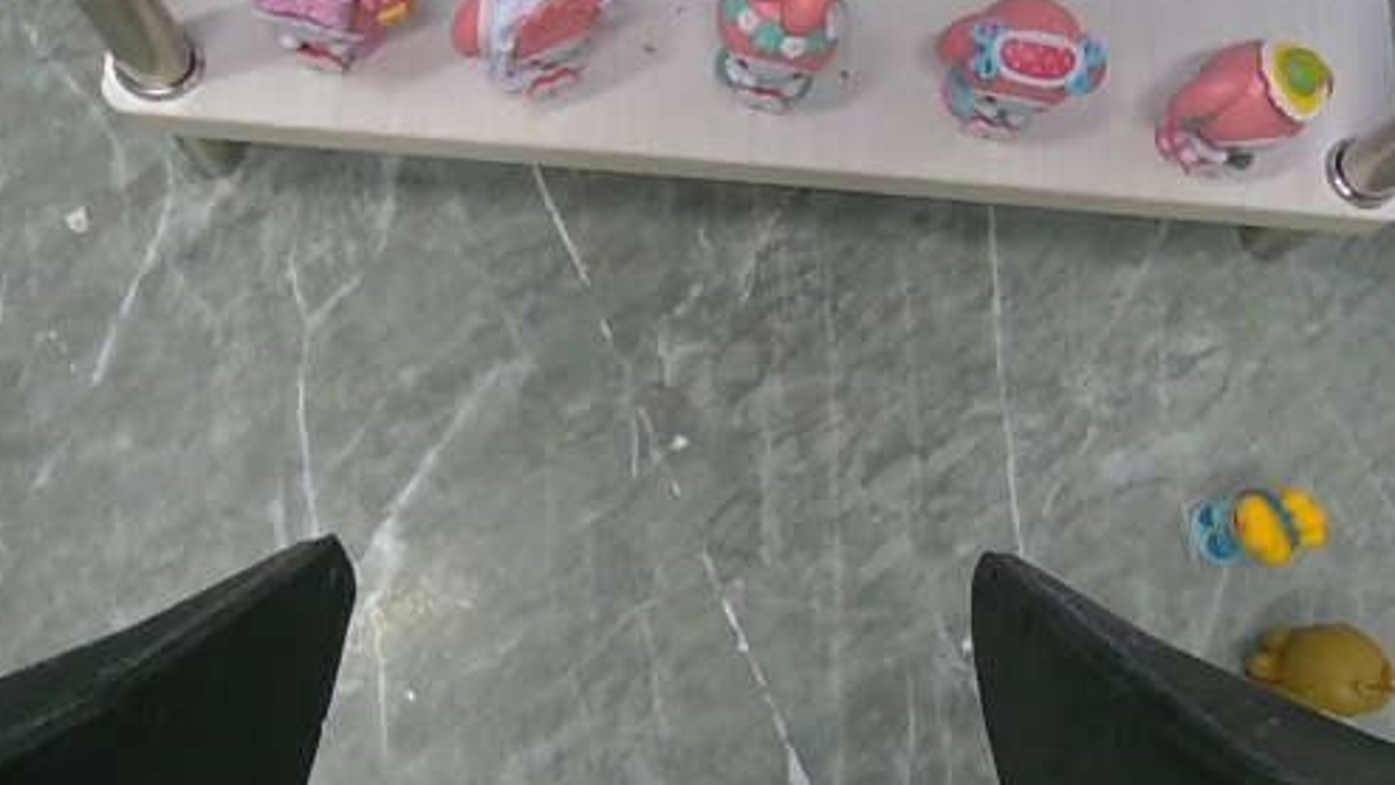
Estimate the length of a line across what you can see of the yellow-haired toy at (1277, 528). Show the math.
Physical size ≈ 5.6 cm
Edge pixels: (1190, 528), (1325, 528)
Size in the image = 1325 − 1190 = 135 px
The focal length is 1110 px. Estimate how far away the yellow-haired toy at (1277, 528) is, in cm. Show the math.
Depth = focal length × physical size / size in the image = 1110 × 5.6 / 135 = 46.0 cm
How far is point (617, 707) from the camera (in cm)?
42.8
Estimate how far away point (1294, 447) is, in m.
0.482
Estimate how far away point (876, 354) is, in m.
0.469
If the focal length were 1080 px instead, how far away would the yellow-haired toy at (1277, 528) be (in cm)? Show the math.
Depth = focal length × physical size / size in the image = 1080 × 5.6 / 135 = 44.8 cm
